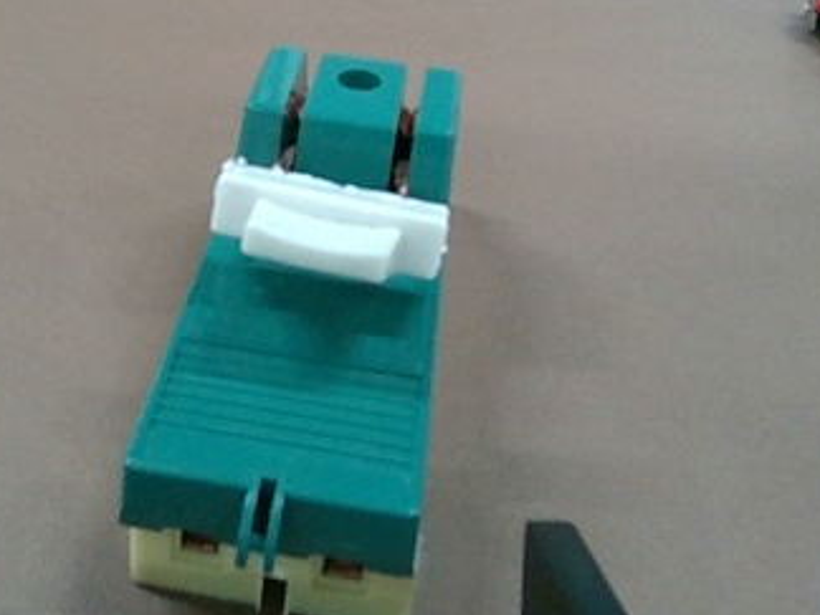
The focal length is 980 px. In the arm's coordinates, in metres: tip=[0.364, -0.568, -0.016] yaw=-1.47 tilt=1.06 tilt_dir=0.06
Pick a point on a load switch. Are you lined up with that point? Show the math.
Load switch: at (294, 345)
Where the gripper would land if lowered straight down: (235, 576)
Gap right in the picture ≈ 0.008 m
Gap up in the picture ≈ 0.017 m
Picture right, in the arm's axes = (cos(yaw), sin(yaw)) = (cos(-1.47), sin(-1.47)) = (0.101, -0.995)
Picture up, in the arm's axes = (-sin(yaw), cos(yaw)) = (0.995, 0.101)
Move = gap right × picture right + gap up × picture up = 0.008 × (0.101, -0.995) + 0.017 × (0.995, 0.101) = (0.018, -0.006) m
New position = tip + move = (0.364, -0.568) + (0.018, -0.006) = (0.382, -0.574) m
Length of the move = √(0.018² + (-0.006)²) = 0.019 m
Lined up (within 0.02 m)? 0.019 < 0.02, so yes
